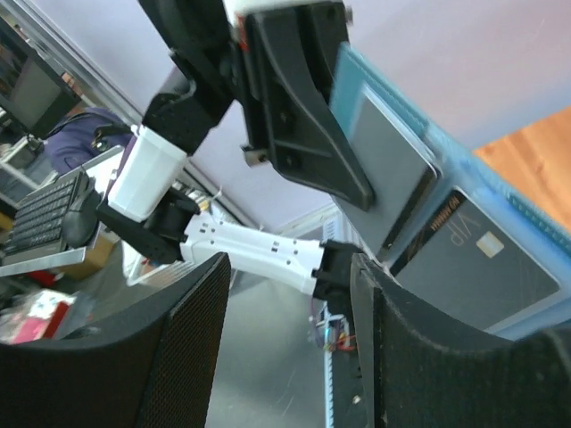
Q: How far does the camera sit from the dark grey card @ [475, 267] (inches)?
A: It's roughly 6.2 in from the lens.
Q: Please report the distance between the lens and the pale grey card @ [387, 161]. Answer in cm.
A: Around 17.8 cm.
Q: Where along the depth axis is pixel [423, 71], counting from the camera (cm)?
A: The depth is 64.6 cm.
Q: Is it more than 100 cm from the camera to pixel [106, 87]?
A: no
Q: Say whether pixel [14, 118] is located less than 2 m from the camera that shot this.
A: yes
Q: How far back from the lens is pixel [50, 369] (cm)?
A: About 4.8 cm from the camera.
